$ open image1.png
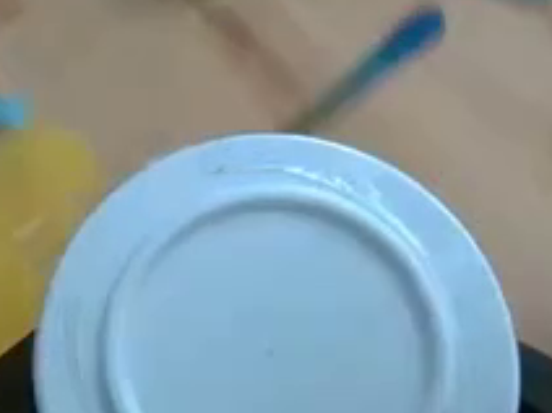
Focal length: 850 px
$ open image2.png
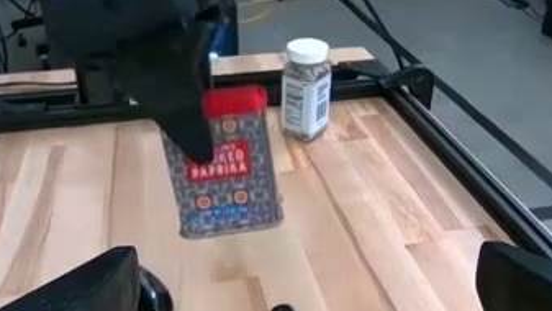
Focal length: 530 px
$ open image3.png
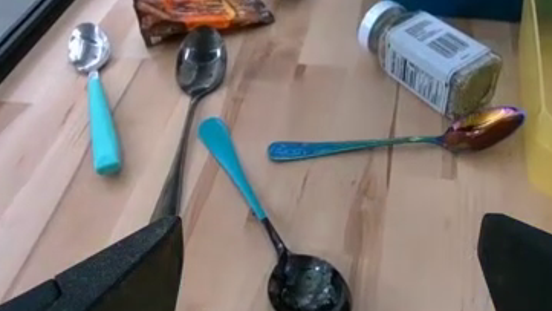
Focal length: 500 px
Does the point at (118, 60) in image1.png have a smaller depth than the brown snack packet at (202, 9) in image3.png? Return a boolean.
True
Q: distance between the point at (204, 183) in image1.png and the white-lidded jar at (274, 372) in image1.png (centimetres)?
1.9 cm
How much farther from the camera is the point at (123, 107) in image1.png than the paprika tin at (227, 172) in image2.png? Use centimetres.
6.8 cm
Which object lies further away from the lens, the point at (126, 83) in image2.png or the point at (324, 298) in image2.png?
The point at (324, 298) in image2.png
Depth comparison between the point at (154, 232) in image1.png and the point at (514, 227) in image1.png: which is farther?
The point at (514, 227) in image1.png
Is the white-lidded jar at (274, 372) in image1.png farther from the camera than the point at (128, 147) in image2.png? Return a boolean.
False
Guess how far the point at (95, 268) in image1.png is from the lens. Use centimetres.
8.0 cm
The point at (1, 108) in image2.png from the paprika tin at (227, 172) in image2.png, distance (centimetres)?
43.8 cm
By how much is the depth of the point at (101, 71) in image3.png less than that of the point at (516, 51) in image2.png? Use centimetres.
285.2 cm
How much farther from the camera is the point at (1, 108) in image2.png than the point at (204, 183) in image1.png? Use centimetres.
55.2 cm
